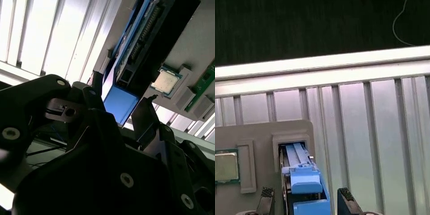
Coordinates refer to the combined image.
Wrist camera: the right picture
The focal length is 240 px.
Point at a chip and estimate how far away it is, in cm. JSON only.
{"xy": [222, 167], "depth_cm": 26.4}
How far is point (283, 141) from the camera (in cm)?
24.6
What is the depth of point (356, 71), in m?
0.29
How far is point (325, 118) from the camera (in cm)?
29.0
